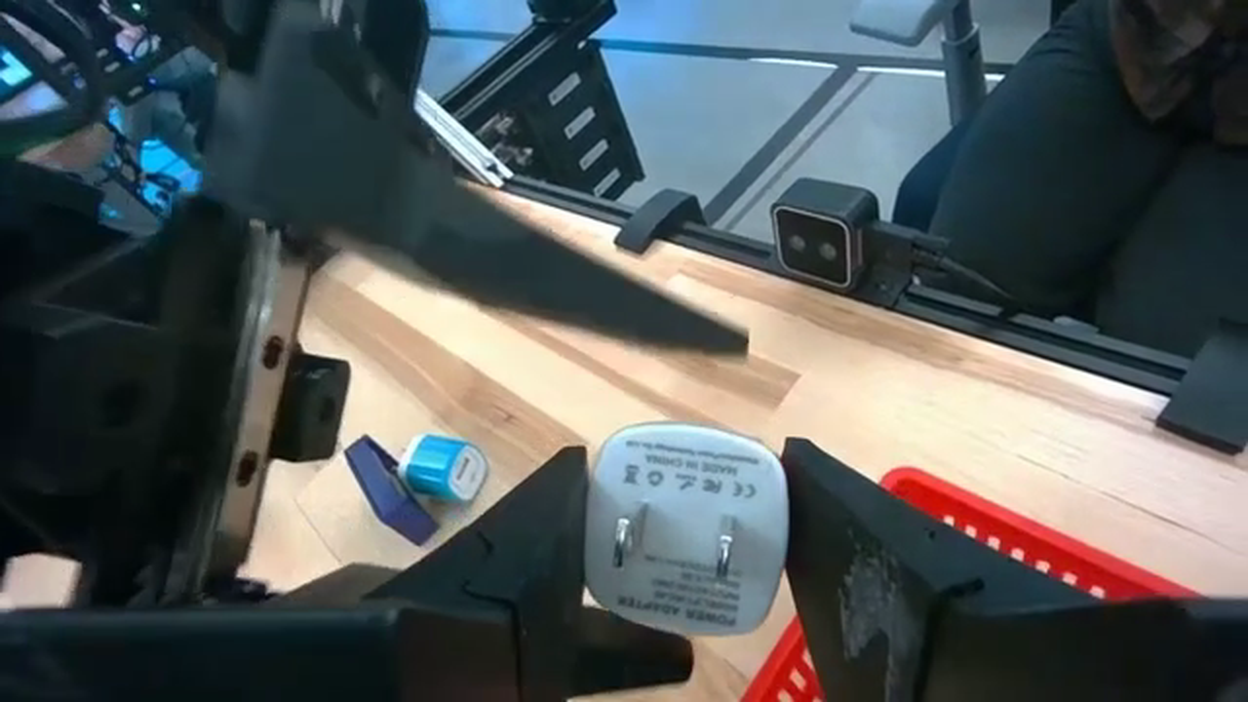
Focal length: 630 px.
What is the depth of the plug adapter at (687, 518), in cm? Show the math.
Actual size ≈ 3.0 cm
Endpoints: (680, 634), (694, 426)
Size in the image = √((694 − 680)² + (634 − 426)²) = 208 px
Depth = focal length × actual size ÷ size in the image = 630 × 3.0 ÷ 208 = 9.1 cm
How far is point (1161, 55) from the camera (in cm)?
59.0
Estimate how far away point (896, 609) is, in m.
0.066
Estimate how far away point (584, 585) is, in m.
0.093
